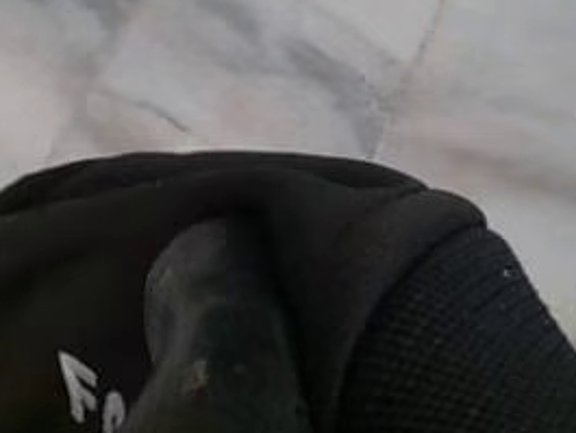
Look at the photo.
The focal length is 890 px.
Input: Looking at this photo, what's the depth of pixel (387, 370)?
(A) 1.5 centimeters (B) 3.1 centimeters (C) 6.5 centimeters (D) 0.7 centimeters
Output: C
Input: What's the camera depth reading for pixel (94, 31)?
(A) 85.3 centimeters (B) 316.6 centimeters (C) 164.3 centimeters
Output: A
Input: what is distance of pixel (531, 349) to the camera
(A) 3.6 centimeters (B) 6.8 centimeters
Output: B
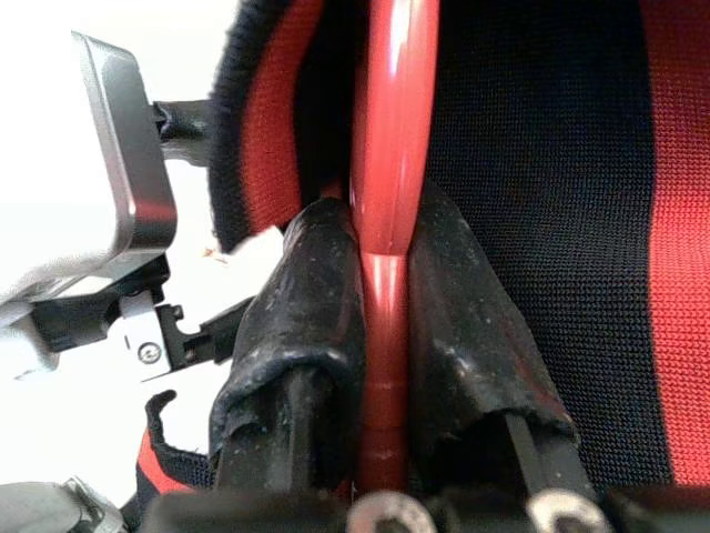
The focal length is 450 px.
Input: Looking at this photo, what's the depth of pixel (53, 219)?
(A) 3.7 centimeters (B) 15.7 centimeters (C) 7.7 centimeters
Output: C
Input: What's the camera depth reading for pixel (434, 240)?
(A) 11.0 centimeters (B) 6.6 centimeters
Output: B
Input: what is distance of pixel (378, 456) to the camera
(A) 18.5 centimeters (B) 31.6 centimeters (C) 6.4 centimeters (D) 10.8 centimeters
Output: C
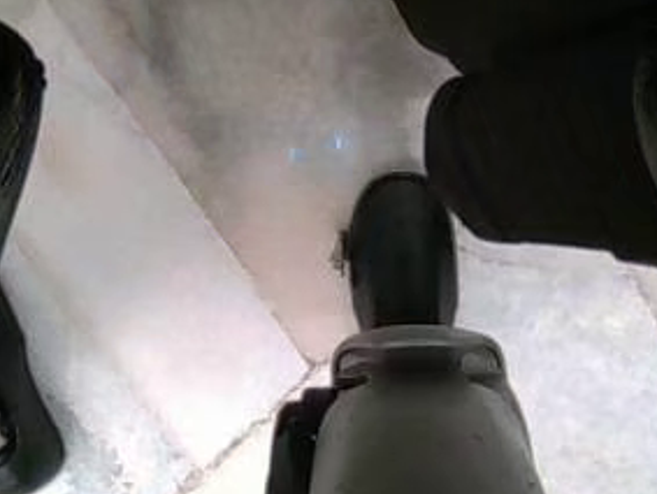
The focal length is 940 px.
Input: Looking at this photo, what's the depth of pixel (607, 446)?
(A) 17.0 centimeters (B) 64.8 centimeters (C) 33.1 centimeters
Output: B
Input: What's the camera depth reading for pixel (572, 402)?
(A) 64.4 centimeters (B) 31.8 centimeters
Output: A
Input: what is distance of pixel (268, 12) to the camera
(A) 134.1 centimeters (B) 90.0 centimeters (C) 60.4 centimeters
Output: C
